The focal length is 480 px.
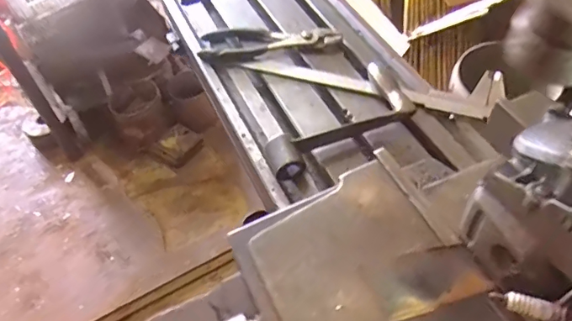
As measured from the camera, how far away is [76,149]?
161.5 centimetres

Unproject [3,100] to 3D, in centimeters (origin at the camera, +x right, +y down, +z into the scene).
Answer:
(-101.2, -21.6, 172.4)

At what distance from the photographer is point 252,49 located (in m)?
0.66

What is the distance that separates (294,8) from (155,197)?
3.316 feet

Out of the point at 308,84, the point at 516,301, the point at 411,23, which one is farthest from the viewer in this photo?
the point at 411,23

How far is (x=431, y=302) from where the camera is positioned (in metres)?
0.26

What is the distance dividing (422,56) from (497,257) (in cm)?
138.2

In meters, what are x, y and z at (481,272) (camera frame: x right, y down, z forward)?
(0.117, 0.067, 0.288)

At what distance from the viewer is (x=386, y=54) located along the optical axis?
0.66 metres

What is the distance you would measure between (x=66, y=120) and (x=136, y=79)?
0.898 ft

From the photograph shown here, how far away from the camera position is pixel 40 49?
1539mm

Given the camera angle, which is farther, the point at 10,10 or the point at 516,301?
the point at 10,10

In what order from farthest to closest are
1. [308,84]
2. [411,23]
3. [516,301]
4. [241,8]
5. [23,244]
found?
[411,23] → [23,244] → [241,8] → [308,84] → [516,301]

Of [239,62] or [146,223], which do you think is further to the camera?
[146,223]

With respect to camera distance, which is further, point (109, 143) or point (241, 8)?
point (109, 143)

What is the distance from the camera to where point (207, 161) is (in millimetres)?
1622

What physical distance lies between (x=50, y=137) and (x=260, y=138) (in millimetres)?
1285

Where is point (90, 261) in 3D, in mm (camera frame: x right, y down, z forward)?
(-581, 301, 1428)

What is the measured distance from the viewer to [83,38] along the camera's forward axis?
1.59 meters

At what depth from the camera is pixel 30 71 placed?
5.197ft

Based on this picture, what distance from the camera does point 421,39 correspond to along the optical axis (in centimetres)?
155.1

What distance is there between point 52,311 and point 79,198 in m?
0.35

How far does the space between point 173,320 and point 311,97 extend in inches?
14.67
